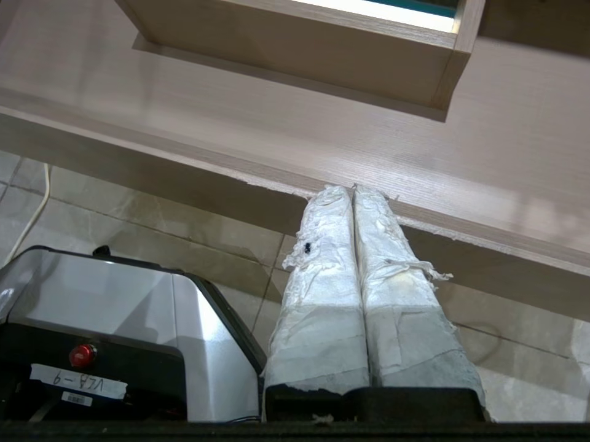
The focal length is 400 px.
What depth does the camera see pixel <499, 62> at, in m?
Approx. 0.479 m
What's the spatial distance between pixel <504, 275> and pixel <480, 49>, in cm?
Approx. 33.5 cm
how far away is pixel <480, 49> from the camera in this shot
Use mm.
Approx. 486 mm
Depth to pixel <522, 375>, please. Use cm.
Approx. 62.1 cm
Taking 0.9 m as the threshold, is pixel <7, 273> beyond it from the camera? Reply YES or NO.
NO
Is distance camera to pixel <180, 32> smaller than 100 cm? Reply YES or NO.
YES
